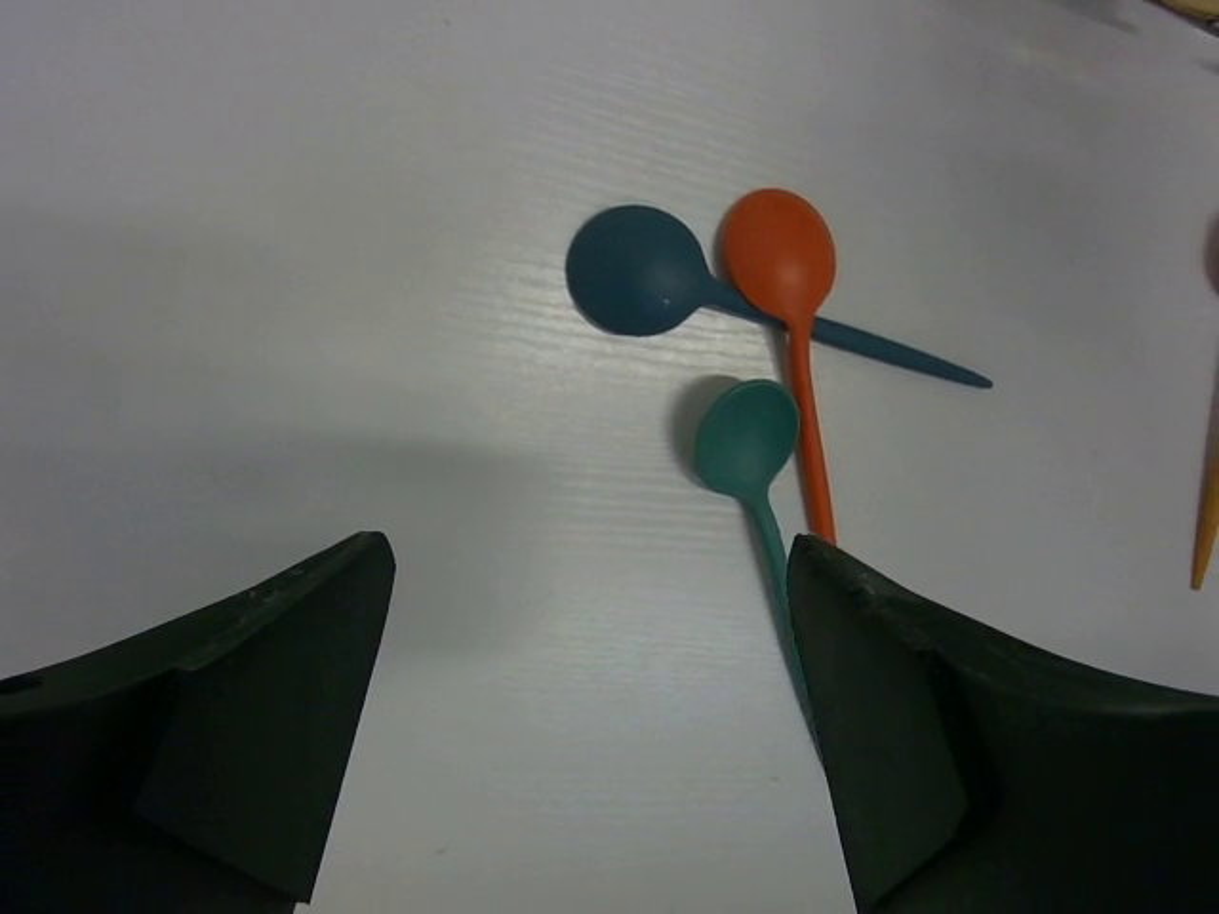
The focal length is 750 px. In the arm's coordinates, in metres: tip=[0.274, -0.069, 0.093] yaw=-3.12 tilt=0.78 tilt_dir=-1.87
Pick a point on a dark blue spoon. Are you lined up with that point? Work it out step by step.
Dark blue spoon: at (639, 273)
Going straight down, the gripper lands at: (507, 472)
Offset right in the image ~ 0.043 m
Offset up in the image ~ 0.064 m
Image right, in the arm's axes = (cos(yaw), sin(yaw)) = (cos(-3.12), sin(-3.12)) = (-1.000, -0.022)
Image up, in the arm's axes = (-sin(yaw), cos(yaw)) = (0.022, -1.000)
Move = offset right * image right + offset up * image up = 0.043 * (-1.000, -0.022) + 0.064 * (0.022, -1.000) = (-0.042, -0.065) m
Target = tip + move = (0.274, -0.069) + (-0.042, -0.065) = (0.232, -0.134) m
Distance to move = sqrt((-0.042)**2 + (-0.065)**2) = 0.077 m
Lined up (within 0.02 m)? 0.077 >= 0.02, so no
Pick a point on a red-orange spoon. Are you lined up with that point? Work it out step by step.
Red-orange spoon: at (781, 254)
Going straight down, the gripper lands at: (507, 472)
Offset right in the image ~ 0.095 m
Offset up in the image ~ 0.072 m
Image right, in the arm's axes = (cos(yaw), sin(yaw)) = (cos(-3.12), sin(-3.12)) = (-1.000, -0.022)
Image up, in the arm's axes = (-sin(yaw), cos(yaw)) = (0.022, -1.000)
Move = offset right * image right + offset up * image up = 0.095 * (-1.000, -0.022) + 0.072 * (0.022, -1.000) = (-0.093, -0.074) m
Target = tip + move = (0.274, -0.069) + (-0.093, -0.074) = (0.181, -0.143) m
Distance to move = sqrt((-0.093)**2 + (-0.074)**2) = 0.119 m
Lined up (within 0.02 m)? 0.119 >= 0.02, so no
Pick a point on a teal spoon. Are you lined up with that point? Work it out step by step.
Teal spoon: at (743, 435)
Going straight down, the gripper lands at: (507, 472)
Offset right in the image ~ 0.080 m
Offset up in the image ~ 0.010 m
Image right, in the arm's axes = (cos(yaw), sin(yaw)) = (cos(-3.12), sin(-3.12)) = (-1.000, -0.022)
Image up, in the arm's axes = (-sin(yaw), cos(yaw)) = (0.022, -1.000)
Move = offset right * image right + offset up * image up = 0.080 * (-1.000, -0.022) + 0.010 * (0.022, -1.000) = (-0.080, -0.012) m
Target = tip + move = (0.274, -0.069) + (-0.080, -0.012) = (0.194, -0.081) m
Distance to move = sqrt((-0.080)**2 + (-0.012)**2) = 0.081 m
Lined up (within 0.02 m)? 0.081 >= 0.02, so no
